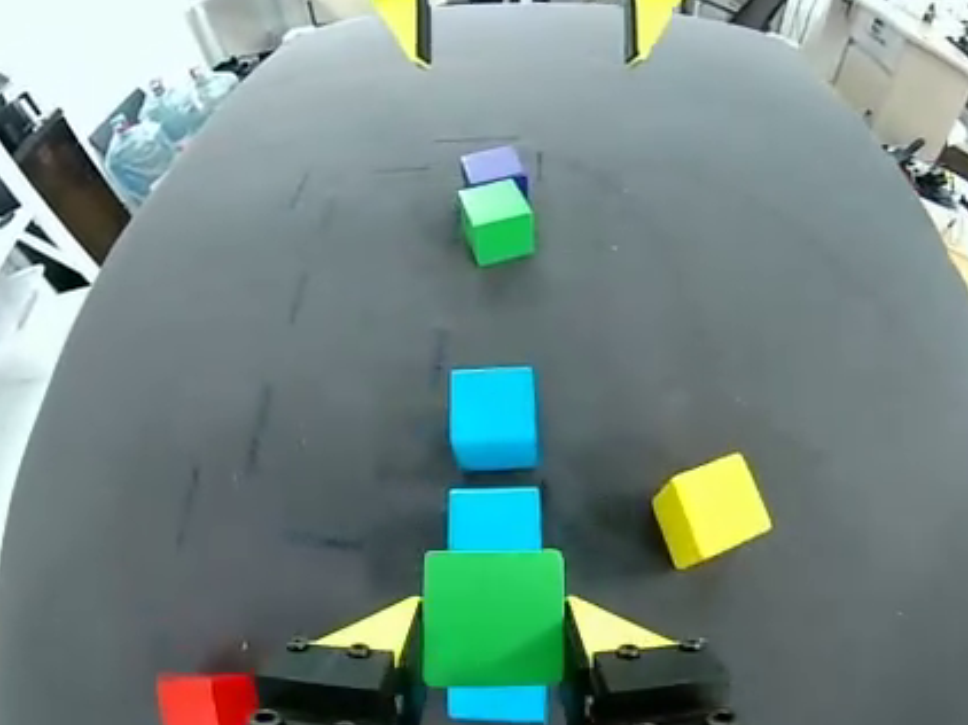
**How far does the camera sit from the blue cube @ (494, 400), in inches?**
About 6.9 in.

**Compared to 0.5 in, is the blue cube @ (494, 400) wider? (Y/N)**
Y.

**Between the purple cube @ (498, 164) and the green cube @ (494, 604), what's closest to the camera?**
The green cube.

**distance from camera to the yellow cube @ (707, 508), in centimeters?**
About 15.1 cm.

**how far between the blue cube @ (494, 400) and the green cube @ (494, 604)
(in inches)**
About 3.6 in.

